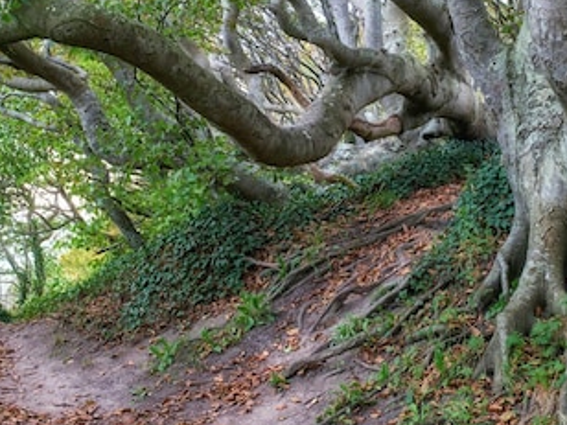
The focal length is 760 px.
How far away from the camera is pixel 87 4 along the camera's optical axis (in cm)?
576

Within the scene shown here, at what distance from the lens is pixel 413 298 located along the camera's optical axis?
7.22 meters

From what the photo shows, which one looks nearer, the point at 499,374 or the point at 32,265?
the point at 499,374

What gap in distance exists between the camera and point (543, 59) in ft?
15.7

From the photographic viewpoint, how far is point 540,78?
615 cm

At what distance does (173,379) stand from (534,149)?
192 inches

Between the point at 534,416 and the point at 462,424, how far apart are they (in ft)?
1.61

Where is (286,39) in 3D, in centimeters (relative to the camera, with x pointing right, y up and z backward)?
(8, 445, -1934)

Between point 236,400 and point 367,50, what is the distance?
14.2 ft

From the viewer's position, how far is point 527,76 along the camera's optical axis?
631cm

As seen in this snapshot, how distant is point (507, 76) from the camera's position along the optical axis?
6585 millimetres

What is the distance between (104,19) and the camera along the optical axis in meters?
5.76

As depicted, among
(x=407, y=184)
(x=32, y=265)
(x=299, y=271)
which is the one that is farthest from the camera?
(x=32, y=265)

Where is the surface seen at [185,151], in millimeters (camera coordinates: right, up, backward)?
(-1204, 760, -9531)

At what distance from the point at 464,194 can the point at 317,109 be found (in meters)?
1.87

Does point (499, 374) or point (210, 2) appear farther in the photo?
point (210, 2)

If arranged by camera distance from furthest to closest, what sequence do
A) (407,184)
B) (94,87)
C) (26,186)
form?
(26,186) > (94,87) > (407,184)

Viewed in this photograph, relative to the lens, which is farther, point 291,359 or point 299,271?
point 299,271

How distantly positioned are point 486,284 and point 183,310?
5.37 meters

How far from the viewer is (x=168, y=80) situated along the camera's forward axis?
6406mm

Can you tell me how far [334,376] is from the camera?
22.9 ft

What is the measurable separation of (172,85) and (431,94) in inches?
196

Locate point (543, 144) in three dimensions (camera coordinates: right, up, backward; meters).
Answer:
(2.11, 0.55, -5.99)
